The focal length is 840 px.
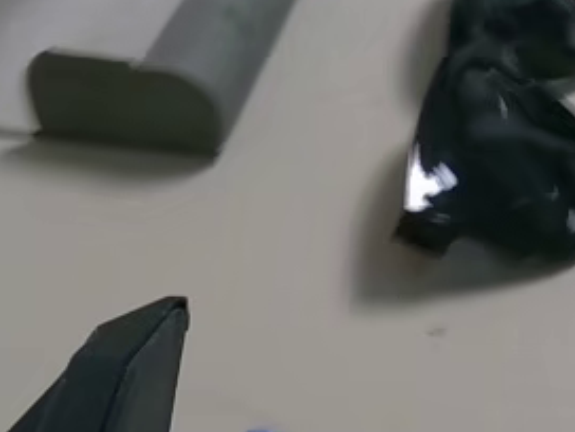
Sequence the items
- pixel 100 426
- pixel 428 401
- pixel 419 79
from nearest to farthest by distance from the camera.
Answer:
pixel 100 426 → pixel 428 401 → pixel 419 79

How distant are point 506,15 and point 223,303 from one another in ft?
0.427

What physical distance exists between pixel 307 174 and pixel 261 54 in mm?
51

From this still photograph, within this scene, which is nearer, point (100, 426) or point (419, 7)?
point (100, 426)

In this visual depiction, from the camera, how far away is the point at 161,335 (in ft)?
0.372

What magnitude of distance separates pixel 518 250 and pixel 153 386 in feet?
0.378

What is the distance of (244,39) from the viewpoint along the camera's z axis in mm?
247

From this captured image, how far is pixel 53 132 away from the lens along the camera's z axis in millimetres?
248

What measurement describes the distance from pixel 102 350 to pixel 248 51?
0.160 meters

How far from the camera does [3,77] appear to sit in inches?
10.46

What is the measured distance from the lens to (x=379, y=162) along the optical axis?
23.2 centimetres

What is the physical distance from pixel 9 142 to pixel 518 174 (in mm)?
145

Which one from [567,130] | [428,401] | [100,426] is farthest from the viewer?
[567,130]

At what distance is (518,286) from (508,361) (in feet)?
0.075

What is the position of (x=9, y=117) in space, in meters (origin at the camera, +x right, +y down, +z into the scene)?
(-0.082, -0.028, 0.255)

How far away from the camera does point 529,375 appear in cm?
17.5

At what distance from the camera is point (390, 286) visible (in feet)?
0.647

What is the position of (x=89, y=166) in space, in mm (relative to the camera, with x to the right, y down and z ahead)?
(-55, -13, 239)

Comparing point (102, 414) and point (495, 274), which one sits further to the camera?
point (495, 274)

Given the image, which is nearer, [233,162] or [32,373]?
[32,373]

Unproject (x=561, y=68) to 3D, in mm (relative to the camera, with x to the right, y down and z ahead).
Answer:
(83, -45, 253)

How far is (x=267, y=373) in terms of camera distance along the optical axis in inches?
7.13

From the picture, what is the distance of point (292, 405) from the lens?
0.174 m
